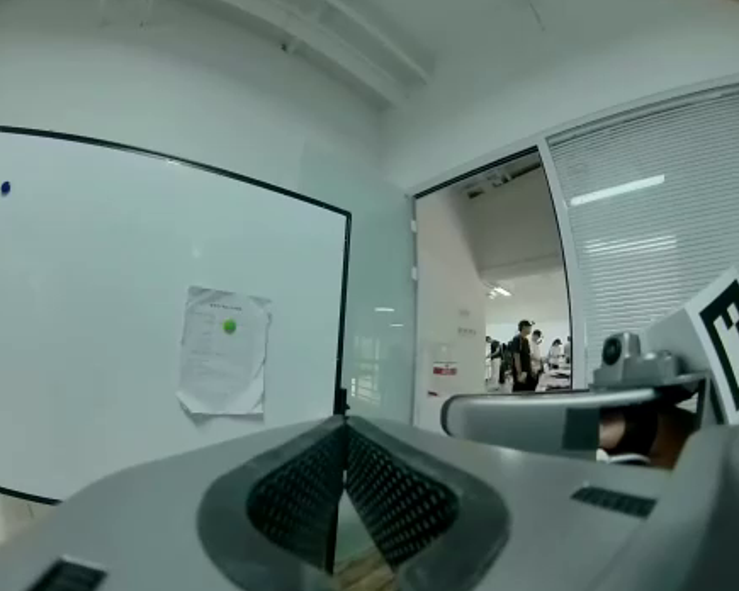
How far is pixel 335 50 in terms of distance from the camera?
154.2 cm

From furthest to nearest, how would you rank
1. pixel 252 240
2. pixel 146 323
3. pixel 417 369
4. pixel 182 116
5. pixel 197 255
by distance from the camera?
pixel 417 369 → pixel 182 116 → pixel 252 240 → pixel 197 255 → pixel 146 323

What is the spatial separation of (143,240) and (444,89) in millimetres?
2311

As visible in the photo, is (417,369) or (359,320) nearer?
(359,320)

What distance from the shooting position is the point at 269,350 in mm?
613

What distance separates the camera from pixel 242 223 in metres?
0.592

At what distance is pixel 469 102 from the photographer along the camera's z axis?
155.6 cm

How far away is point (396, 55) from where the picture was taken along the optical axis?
1.604m

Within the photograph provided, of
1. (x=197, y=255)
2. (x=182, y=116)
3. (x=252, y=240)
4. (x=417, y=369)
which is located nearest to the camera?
(x=197, y=255)

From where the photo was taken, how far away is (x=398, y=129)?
2.027 metres

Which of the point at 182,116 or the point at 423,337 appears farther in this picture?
the point at 423,337

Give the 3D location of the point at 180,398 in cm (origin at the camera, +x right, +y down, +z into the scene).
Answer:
(-41.7, 23.7, 46.5)

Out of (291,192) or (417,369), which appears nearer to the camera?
(291,192)

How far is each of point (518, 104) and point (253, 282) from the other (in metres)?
1.854

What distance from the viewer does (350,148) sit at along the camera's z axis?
69.55 inches

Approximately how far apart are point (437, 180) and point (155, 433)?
1925 mm

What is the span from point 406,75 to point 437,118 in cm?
59.5

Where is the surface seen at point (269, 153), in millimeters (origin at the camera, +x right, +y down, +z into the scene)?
(-553, -808, 1262)

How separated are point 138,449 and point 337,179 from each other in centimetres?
163.9

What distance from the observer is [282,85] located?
4.547ft

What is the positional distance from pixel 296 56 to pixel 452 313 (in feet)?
8.068

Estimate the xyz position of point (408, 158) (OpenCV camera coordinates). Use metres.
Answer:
(0.330, -1.092, 1.908)

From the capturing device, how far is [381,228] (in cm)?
172.0
